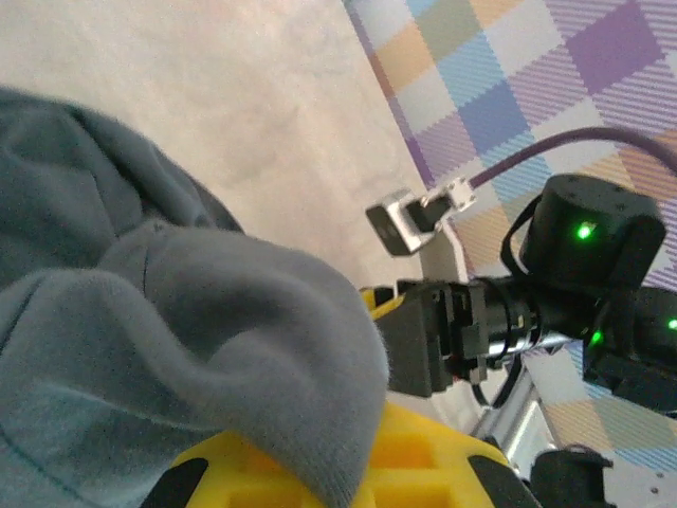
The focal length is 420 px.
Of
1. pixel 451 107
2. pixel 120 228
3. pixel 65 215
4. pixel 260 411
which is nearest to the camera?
pixel 260 411

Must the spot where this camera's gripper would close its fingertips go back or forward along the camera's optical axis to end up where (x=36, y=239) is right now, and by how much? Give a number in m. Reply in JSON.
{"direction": "forward", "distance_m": 0.126}

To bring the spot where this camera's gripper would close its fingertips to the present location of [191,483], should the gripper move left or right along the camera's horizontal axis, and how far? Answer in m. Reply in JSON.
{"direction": "left", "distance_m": 0.020}

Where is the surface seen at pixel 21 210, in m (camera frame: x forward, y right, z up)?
(0.213, -0.161, 0.024)

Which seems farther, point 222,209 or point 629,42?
point 629,42

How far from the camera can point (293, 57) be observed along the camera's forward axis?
53.2cm

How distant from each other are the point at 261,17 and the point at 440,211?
0.395 metres

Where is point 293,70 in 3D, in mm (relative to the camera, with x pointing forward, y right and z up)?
(522, -49, 233)

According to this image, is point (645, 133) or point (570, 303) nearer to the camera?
point (570, 303)

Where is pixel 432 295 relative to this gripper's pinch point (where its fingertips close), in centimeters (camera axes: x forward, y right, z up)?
(14.8, 5.7, 1.2)

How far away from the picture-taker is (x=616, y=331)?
25.3 centimetres

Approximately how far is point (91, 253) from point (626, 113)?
2.177 feet

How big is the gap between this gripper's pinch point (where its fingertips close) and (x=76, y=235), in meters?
0.200

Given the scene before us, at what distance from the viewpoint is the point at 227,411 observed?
0.072 m

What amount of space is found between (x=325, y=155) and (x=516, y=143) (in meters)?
0.338

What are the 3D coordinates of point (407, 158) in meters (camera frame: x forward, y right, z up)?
(0.669, 0.121, 0.157)

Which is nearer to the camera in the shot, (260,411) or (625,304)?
(260,411)

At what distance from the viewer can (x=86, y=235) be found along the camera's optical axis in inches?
9.01

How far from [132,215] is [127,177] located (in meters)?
0.027

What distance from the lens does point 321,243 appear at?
444 mm

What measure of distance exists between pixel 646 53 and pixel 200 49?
1.847 ft

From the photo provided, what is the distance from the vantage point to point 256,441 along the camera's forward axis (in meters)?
0.069

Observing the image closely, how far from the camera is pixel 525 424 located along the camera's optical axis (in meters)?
0.634

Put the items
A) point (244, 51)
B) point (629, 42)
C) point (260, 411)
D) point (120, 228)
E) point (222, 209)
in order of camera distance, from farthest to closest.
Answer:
point (629, 42) → point (244, 51) → point (222, 209) → point (120, 228) → point (260, 411)

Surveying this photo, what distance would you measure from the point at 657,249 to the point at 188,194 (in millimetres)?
291

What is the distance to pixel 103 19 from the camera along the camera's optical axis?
0.345m

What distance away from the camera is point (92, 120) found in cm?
25.2
